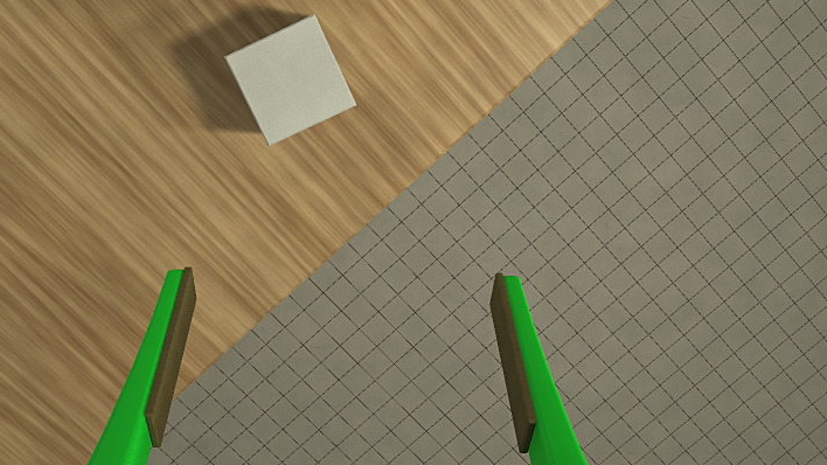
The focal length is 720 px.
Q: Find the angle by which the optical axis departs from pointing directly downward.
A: approx. 17°
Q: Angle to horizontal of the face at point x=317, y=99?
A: approx. 0°
